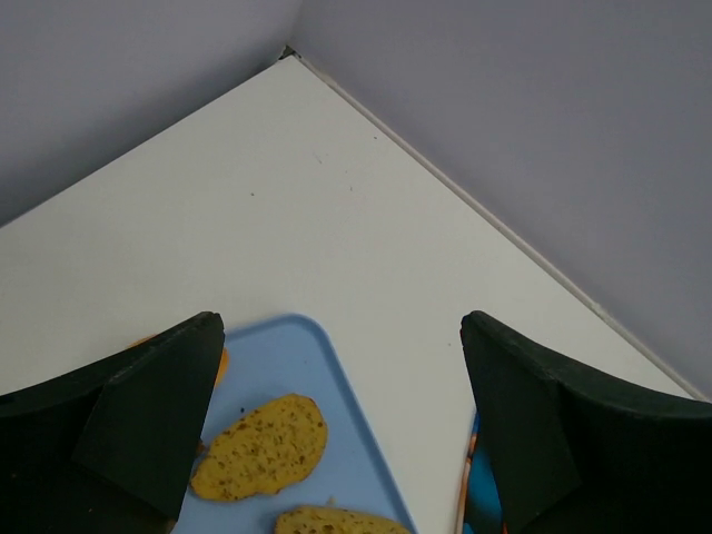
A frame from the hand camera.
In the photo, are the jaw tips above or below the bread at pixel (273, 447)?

above

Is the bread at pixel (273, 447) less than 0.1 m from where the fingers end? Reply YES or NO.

NO

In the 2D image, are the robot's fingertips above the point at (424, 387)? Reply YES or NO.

YES

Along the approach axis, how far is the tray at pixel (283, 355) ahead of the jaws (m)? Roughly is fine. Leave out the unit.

0.10

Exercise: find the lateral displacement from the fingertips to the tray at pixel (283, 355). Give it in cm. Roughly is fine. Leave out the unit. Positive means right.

-6

